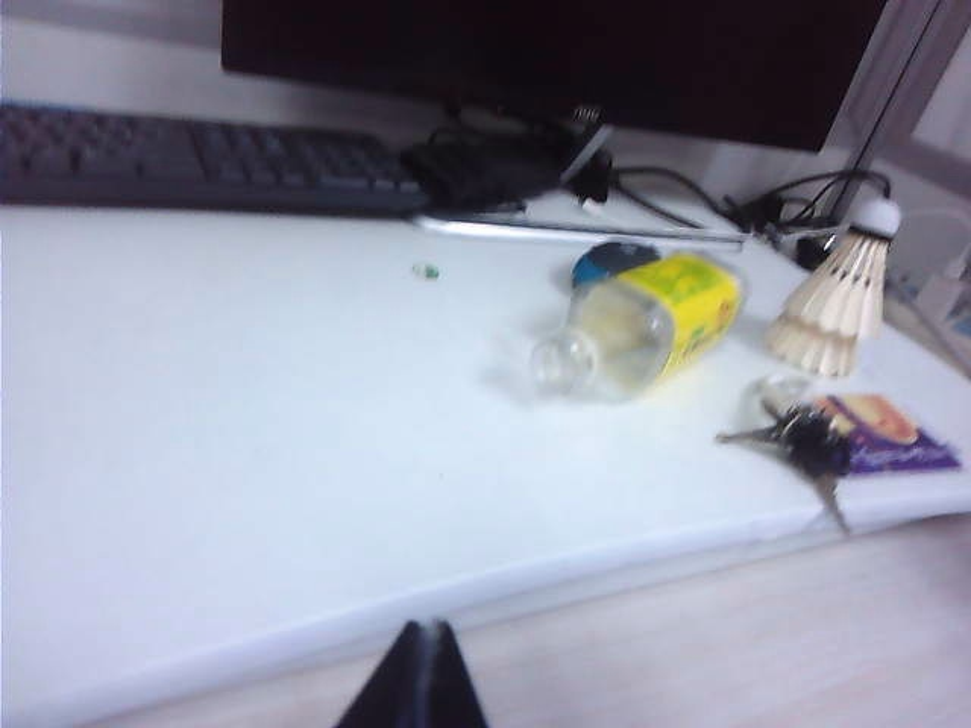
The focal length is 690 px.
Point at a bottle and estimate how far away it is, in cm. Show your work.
Position in the image: (642, 322)
Opposite edges: (617, 275), (656, 377)
Apparent span = sqrt((656 - 617)^2 + (377 - 275)^2) = 109 px
Actual span ≈ 5.9 cm
Depth = focal length * actual span / apparent span = 690 * 5.9 / 109 = 37.3 cm
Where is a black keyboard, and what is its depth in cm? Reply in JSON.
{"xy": [62, 155], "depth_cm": 40.5}
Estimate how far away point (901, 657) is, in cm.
34.6
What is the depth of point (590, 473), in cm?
31.9
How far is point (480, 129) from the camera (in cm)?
63.1
